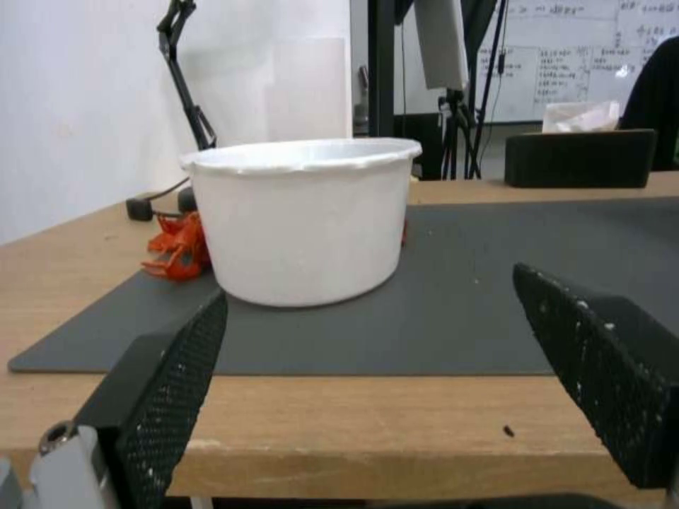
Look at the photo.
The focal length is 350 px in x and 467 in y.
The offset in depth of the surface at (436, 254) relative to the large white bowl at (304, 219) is 12.4 cm.
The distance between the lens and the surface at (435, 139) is 259.9 cm.
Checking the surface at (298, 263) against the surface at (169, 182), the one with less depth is the surface at (298, 263).
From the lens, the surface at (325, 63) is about 69.3 cm away.
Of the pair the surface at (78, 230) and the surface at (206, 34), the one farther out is the surface at (206, 34).
